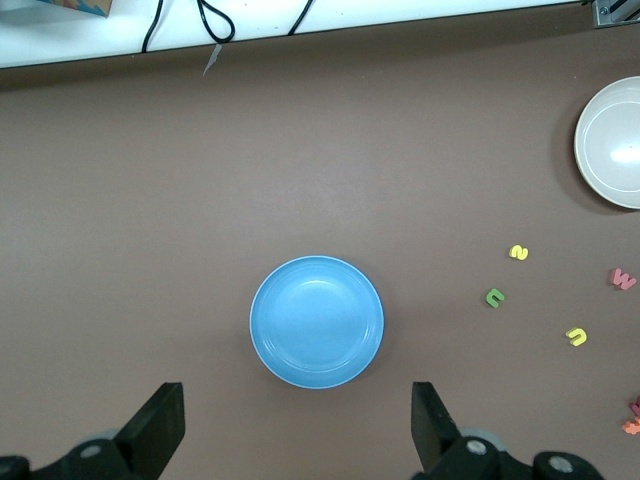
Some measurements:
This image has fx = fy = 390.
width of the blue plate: 19.7 cm
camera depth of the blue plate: 58.9 cm
